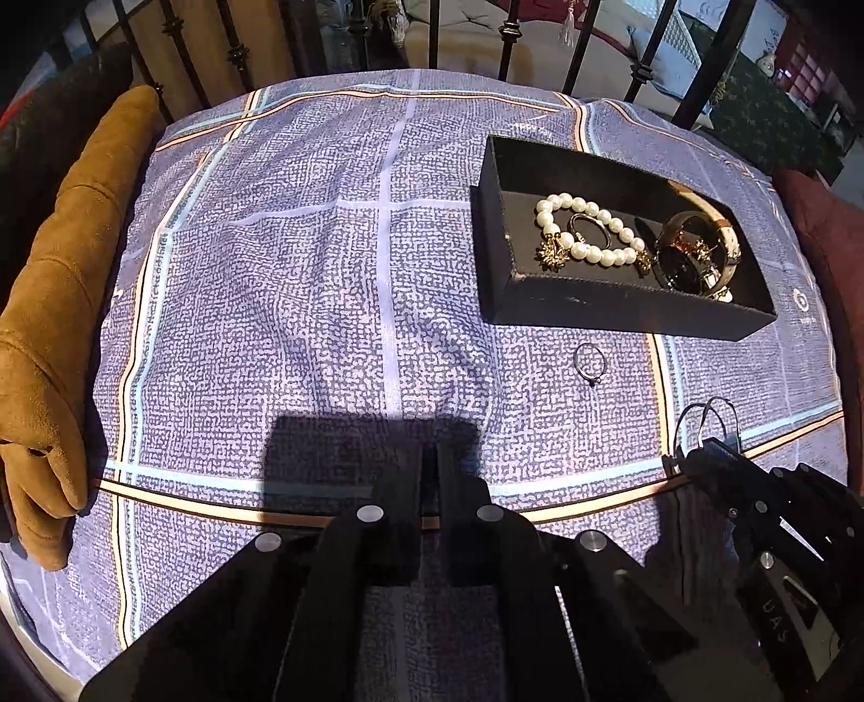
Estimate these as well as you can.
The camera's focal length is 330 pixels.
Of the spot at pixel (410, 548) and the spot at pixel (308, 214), the spot at pixel (308, 214) is lower.
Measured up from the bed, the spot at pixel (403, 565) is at 56 millimeters.
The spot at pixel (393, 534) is 52 millimeters above the bed.
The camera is 137 millimeters above the bed.
